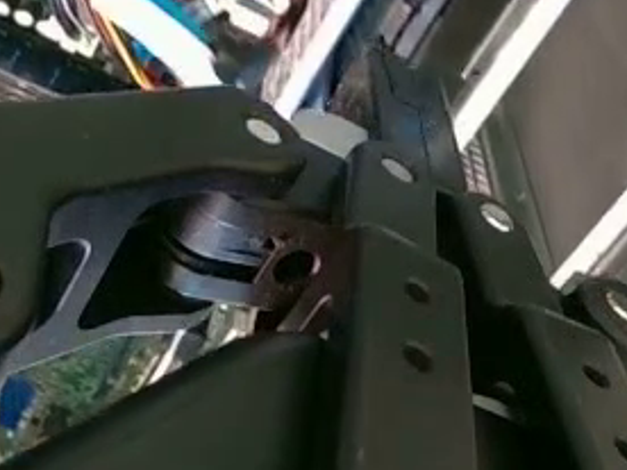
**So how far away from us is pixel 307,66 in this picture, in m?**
Looking through the camera, pixel 307,66 is about 0.22 metres away.

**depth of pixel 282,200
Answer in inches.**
Pixel 282,200 sits 5 inches from the camera.

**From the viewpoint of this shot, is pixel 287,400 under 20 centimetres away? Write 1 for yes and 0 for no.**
1

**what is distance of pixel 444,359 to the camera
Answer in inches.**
Pixel 444,359 has a depth from the camera of 3 inches.

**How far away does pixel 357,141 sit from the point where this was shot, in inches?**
In camera coordinates, pixel 357,141 has a depth of 5 inches.

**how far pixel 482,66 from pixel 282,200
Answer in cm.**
distance from pixel 482,66 to pixel 282,200 is roughly 11 centimetres

